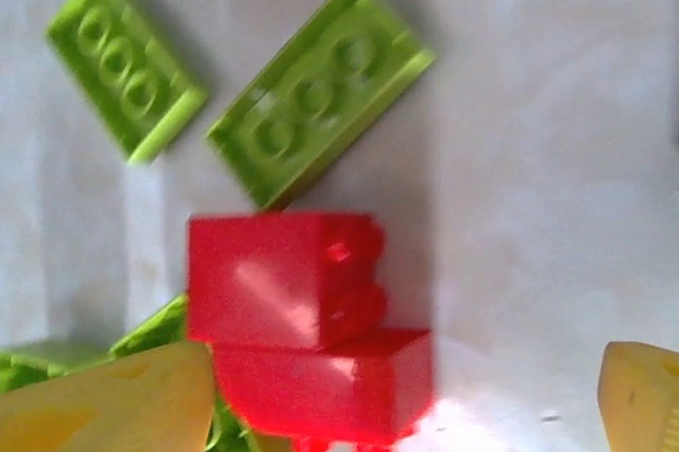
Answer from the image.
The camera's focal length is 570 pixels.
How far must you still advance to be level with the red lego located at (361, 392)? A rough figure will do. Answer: Looks like 2 cm.
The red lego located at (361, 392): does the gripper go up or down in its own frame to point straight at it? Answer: Move down.
